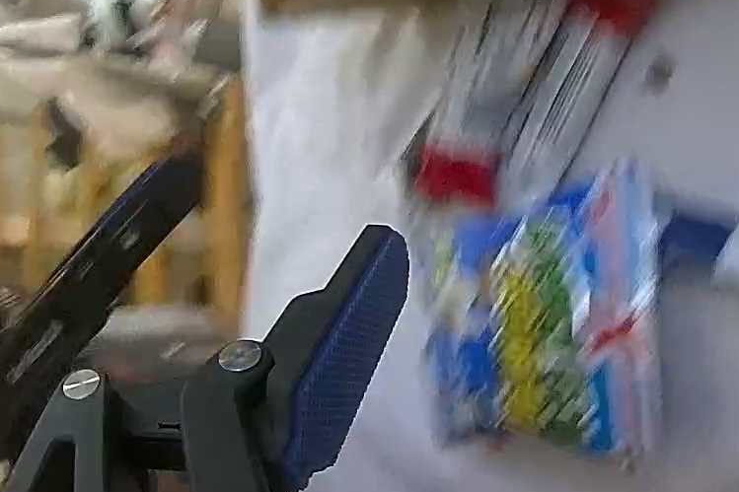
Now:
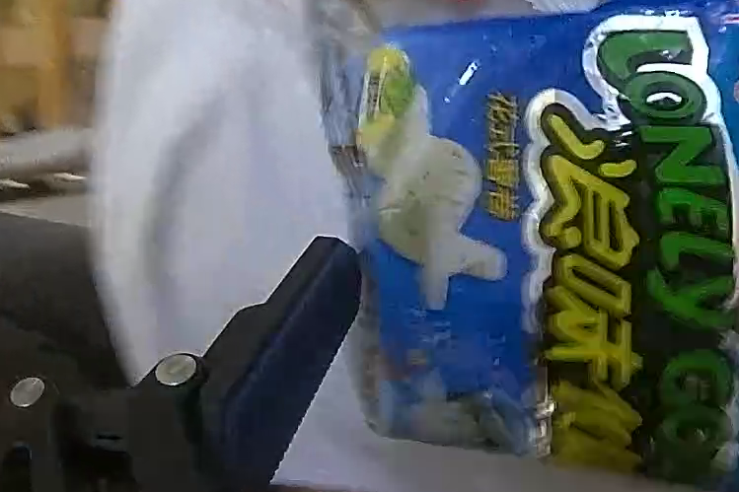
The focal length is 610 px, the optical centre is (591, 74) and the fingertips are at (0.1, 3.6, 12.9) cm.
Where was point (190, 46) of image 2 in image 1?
[314, 240]
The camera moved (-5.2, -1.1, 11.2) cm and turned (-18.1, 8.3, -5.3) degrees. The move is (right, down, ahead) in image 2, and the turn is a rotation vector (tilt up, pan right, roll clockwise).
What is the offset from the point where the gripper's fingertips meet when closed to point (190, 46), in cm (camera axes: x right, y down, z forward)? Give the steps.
In image 1: (314, 240)
Lens distortion: too large to triangulate
Estimated depth: about 23.0 cm
Right of the camera: about -17.9 cm
Down from the camera: about -1.3 cm
Offset = (right, down, depth) - fingertips = (-17.9, -1.3, 23.0) - (0.1, 3.6, 12.9) = (-18.0, -4.9, 10.1) cm
Between the fingers? no
